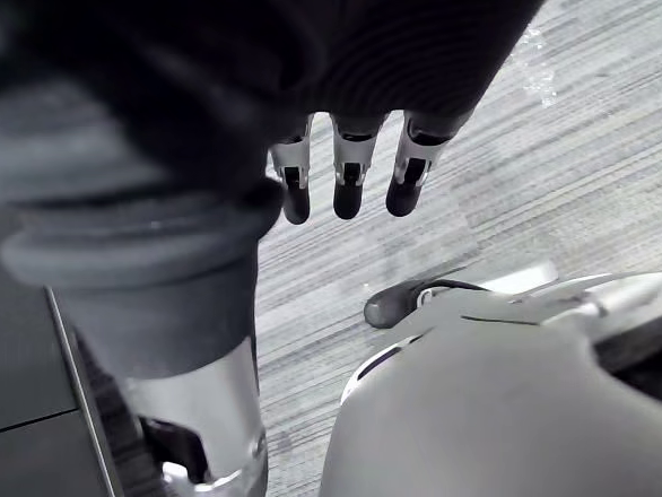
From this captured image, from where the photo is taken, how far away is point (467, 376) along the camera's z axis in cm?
11.2

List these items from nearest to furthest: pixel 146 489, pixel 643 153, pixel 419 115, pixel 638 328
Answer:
pixel 419 115 → pixel 638 328 → pixel 643 153 → pixel 146 489

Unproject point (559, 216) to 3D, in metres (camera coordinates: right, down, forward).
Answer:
(0.351, -0.049, 0.536)

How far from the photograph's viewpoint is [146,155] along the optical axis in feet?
0.153

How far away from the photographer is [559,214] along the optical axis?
0.537 metres

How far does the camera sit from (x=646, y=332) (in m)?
0.124

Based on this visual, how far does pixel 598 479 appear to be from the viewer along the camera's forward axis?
7.2 centimetres

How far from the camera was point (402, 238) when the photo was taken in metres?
0.592

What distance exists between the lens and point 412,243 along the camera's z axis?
0.587 meters

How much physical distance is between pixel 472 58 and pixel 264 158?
46 millimetres

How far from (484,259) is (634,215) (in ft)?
0.704

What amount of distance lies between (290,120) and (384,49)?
2.2cm

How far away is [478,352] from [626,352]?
0.172 ft

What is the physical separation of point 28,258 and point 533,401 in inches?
4.64

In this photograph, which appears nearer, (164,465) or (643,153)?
(164,465)

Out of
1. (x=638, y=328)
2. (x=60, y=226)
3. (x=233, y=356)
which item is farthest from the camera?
(x=638, y=328)

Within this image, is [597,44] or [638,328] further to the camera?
[597,44]

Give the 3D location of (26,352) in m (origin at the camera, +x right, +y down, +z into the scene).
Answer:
(-0.353, 0.121, 0.378)

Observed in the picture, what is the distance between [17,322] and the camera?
0.384 m

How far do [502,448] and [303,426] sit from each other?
0.572m

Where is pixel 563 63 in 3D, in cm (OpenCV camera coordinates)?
(37.2, -29.6, 57.0)

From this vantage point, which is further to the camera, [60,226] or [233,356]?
[233,356]

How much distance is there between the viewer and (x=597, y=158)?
0.535m
